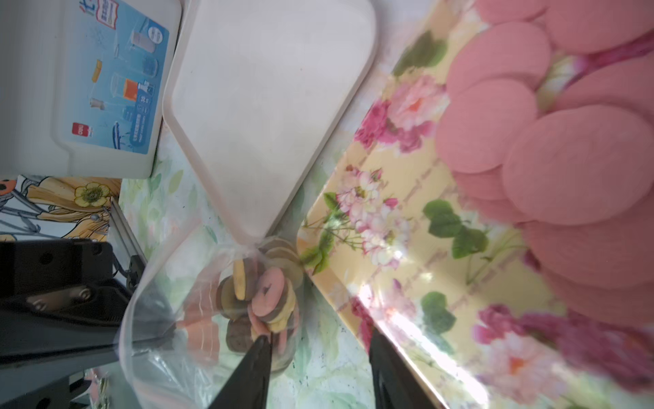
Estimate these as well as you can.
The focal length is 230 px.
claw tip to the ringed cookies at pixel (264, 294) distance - 7 centimeters
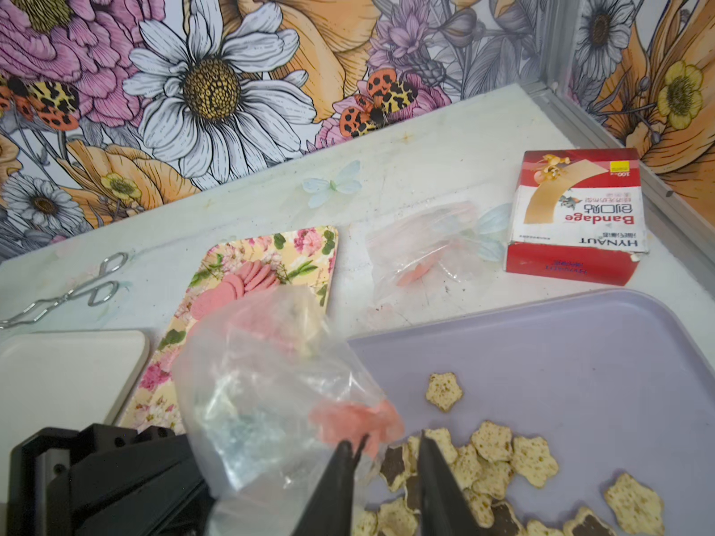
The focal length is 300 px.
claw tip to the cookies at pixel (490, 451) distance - 15 centimeters
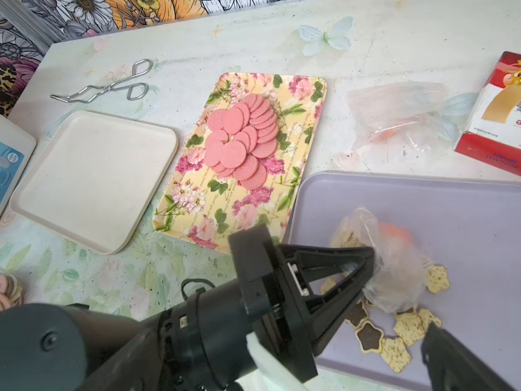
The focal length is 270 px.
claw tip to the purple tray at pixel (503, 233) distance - 33 centimeters
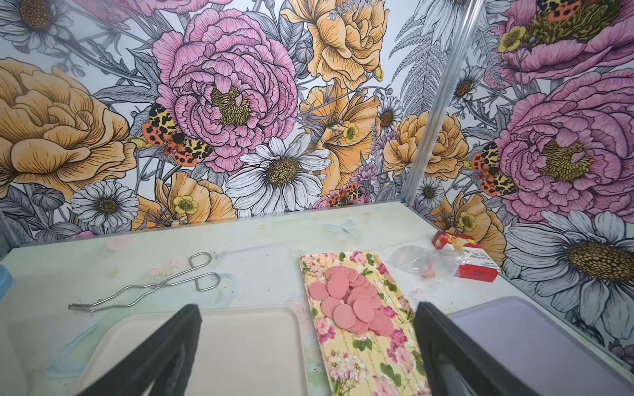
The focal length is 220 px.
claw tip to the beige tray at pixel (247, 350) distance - 34 centimeters
